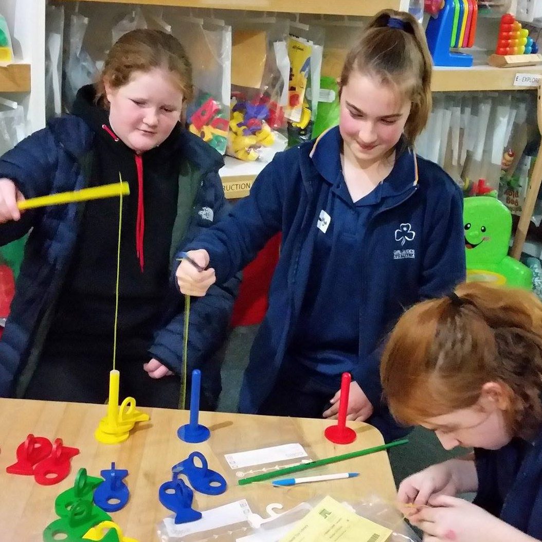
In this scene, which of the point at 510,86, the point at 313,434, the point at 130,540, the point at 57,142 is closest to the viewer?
the point at 130,540

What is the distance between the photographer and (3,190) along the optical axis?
1107 mm

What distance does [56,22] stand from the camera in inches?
55.1

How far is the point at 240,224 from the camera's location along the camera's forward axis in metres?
1.26

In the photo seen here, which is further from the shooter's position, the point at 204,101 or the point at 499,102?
the point at 499,102

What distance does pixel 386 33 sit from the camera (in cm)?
118

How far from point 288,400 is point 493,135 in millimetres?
1523

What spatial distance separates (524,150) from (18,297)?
6.73 ft

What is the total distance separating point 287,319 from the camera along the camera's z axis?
1263mm

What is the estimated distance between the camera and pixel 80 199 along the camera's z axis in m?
1.05

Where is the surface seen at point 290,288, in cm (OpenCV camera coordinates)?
(4, 3, 126)

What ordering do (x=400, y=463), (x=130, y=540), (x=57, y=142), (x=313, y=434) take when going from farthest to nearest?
(x=400, y=463) > (x=57, y=142) > (x=313, y=434) > (x=130, y=540)

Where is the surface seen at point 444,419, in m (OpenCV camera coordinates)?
(0.22, 0.19, 0.83)

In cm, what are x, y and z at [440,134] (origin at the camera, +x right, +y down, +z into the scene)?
(58, -47, 223)

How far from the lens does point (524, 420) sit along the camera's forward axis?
83 centimetres

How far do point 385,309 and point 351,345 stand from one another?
106 mm

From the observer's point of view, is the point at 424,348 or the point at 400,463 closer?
the point at 424,348

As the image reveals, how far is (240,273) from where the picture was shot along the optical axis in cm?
143

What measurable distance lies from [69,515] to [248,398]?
0.63 meters

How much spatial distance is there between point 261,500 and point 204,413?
191 mm

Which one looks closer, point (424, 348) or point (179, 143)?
point (424, 348)

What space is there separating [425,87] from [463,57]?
104 centimetres

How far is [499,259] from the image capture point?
2.33m
